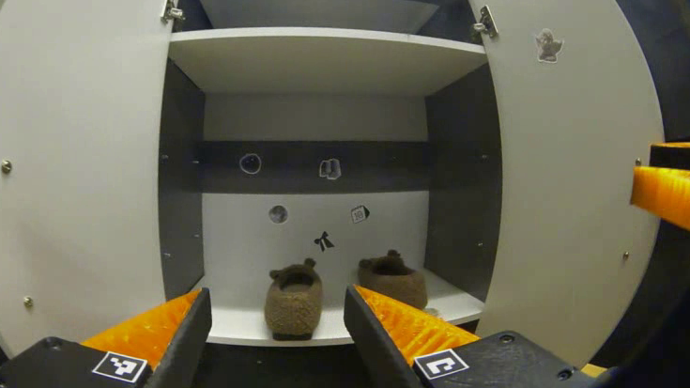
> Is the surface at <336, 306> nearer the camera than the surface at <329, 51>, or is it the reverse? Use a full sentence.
Comparing how far the surface at <336, 306> and the surface at <329, 51> are from the camera, the nearer is the surface at <329, 51>.
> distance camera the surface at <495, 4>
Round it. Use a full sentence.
The surface at <495, 4> appears at a camera distance of 0.33 metres.
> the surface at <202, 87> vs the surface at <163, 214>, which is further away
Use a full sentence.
Out of the surface at <202, 87> and the surface at <163, 214>, the one further from the camera is the surface at <202, 87>.
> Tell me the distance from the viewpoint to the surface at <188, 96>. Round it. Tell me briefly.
The surface at <188, 96> is at a depth of 0.43 metres.
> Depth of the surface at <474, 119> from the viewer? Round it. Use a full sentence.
The distance between the lens and the surface at <474, 119> is 0.47 metres.
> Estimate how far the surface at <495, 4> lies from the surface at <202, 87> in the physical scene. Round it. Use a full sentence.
Taking depth into account, the surface at <202, 87> and the surface at <495, 4> are 0.55 metres apart.
